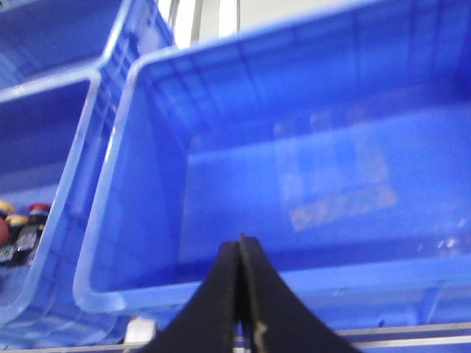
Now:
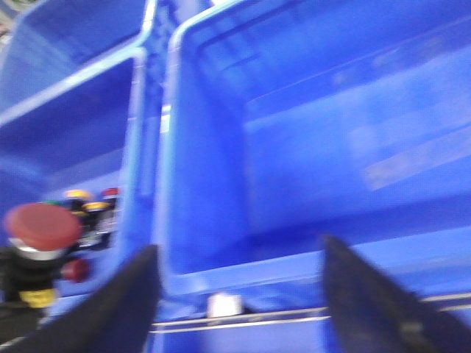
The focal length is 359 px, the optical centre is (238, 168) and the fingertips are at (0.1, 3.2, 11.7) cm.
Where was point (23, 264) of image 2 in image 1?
out of view
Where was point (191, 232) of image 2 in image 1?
[118, 253]
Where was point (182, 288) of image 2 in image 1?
[99, 307]
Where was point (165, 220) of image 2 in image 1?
[92, 238]
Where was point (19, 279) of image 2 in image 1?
out of view
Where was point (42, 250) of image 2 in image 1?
out of view
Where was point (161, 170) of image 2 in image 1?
[96, 190]
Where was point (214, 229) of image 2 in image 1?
[142, 254]
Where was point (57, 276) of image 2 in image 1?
out of view
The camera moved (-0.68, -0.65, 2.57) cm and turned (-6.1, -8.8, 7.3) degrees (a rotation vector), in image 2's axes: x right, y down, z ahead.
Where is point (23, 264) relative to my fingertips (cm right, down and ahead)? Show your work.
Match in image 1: out of view, so can't triangulate
Estimated depth ~ 21.5 cm
Right of the camera ~ -12.7 cm
Down from the camera ~ 5.7 cm
Offset = (right, down, depth) - fingertips = (-12.7, 5.7, 21.5) - (0.1, 3.2, 11.7) = (-12.8, 2.5, 9.8) cm
Between the fingers? no
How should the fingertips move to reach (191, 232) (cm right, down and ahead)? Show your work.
Match in image 1: (118, 253)
Lens distortion: small
Corrected for the turn = (118, 253) rotated by (6.1, 8.8, -7.3) degrees = (187, 221)
Disparity in y = 221 - 232 = -11 px
Pixels from centre = 221 - 168 = 53 px
Depth = (focal length * move down - pixels from centre * move ahead) / disparity = (359 * (-0.65) - 53 * 2.57) / (-11) = (-233.35 - 136.21) / (-11) = -369.56 / (-11) = 33.6 cm
Right of the camera = (x - centre x) * depth / focal length = (191 - 238) * 33.6 / 359 = -4.4 cm
Down from the camera = (y - centre y) * depth / focal length = (232 - 168) * 33.6 / 359 = 6.0 cm
Offset = (right, down, depth) - fingertips = (-4.4, 6.0, 33.6) - (0.1, 3.2, 11.7) = (-4.5, 2.8, 21.9) cm
Between the fingers? no
